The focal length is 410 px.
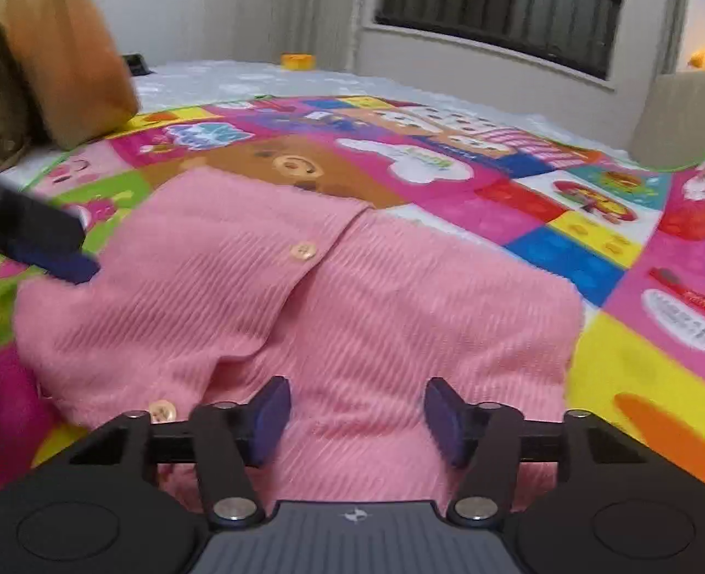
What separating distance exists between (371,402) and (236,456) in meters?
0.073

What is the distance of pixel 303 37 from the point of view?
87.94 inches

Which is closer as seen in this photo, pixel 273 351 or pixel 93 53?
pixel 273 351

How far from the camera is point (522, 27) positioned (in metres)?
1.855

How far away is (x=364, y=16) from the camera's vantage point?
2.106 metres

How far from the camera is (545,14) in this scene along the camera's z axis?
68.90 inches

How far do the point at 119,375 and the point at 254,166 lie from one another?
0.947ft

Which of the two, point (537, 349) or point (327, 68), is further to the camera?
point (327, 68)

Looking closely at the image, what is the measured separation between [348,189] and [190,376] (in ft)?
0.891

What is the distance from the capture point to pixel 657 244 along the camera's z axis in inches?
15.36

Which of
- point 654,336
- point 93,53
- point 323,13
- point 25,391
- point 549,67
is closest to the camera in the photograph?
point 25,391

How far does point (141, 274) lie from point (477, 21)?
250.9 cm

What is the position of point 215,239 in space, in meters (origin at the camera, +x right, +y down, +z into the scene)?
(-0.060, -0.021, 0.171)

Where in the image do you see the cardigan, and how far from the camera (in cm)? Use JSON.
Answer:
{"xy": [295, 304], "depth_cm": 16.5}

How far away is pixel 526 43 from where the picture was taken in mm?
1857

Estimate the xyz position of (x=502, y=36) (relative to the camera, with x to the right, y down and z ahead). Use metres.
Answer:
(0.854, -1.437, 1.906)

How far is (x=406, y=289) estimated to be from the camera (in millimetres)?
167

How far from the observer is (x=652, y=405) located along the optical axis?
185 millimetres
